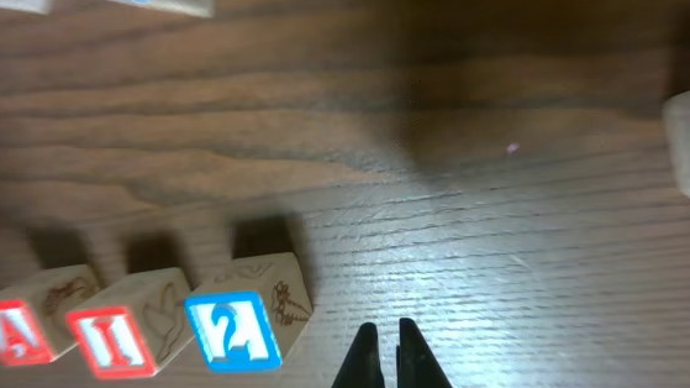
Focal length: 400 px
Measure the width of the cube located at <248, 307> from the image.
~40 millimeters.
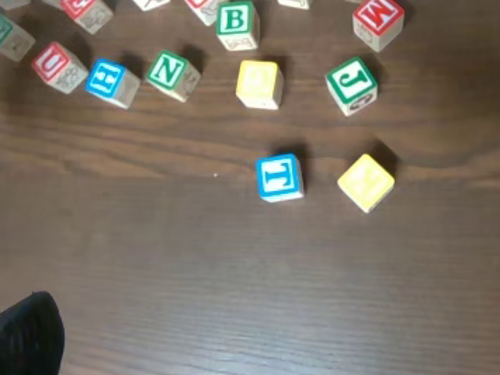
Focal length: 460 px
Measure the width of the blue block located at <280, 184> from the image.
~34 millimeters.
